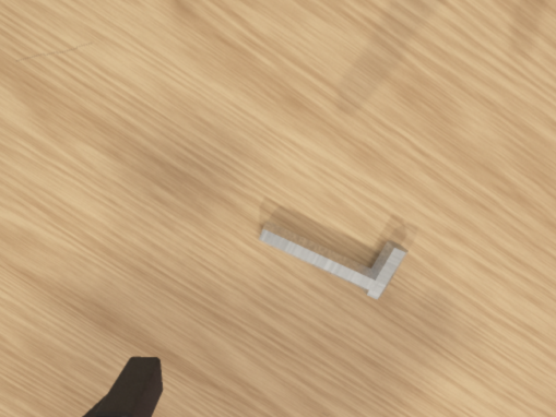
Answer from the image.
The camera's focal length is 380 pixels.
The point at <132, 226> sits 15 centimeters from the camera.
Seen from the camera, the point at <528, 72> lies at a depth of 12 centimeters.
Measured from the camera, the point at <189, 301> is 15 centimeters away.
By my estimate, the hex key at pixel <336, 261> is 13 centimeters from the camera.
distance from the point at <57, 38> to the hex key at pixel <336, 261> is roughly 12 centimeters
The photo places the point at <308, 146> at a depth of 13 centimeters.
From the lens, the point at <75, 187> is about 14 centimeters away.
